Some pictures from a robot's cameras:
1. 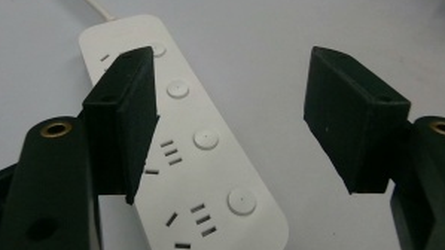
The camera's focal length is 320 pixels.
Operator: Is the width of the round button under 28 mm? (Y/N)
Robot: Y
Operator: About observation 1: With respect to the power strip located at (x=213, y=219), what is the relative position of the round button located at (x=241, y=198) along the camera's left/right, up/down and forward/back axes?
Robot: Right: 15 mm / up: 9 mm / forward: 6 mm
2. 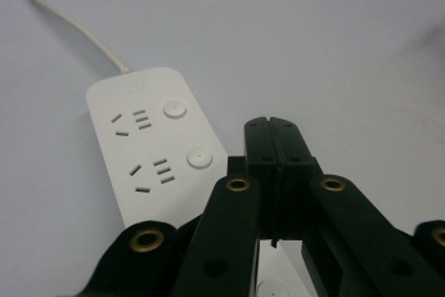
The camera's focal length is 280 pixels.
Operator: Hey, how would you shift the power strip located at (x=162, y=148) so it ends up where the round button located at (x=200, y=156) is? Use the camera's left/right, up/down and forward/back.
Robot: Right: 23 mm / down: 5 mm / back: 1 mm
